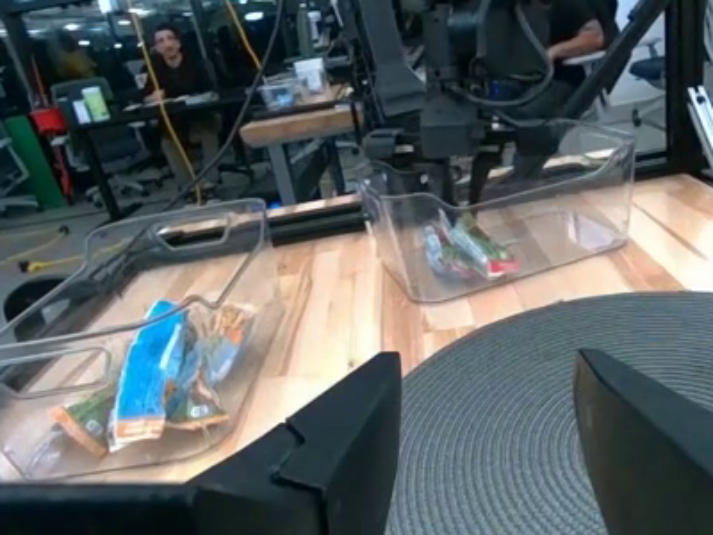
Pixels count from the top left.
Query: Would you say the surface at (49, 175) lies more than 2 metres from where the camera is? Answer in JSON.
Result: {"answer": true}
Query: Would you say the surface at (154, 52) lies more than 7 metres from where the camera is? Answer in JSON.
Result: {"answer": false}
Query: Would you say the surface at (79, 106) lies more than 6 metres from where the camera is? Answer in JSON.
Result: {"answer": false}
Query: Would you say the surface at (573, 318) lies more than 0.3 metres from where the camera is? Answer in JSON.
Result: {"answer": true}
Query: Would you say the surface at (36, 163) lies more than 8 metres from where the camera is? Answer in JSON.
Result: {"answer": false}
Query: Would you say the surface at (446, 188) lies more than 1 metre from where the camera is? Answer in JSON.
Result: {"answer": false}
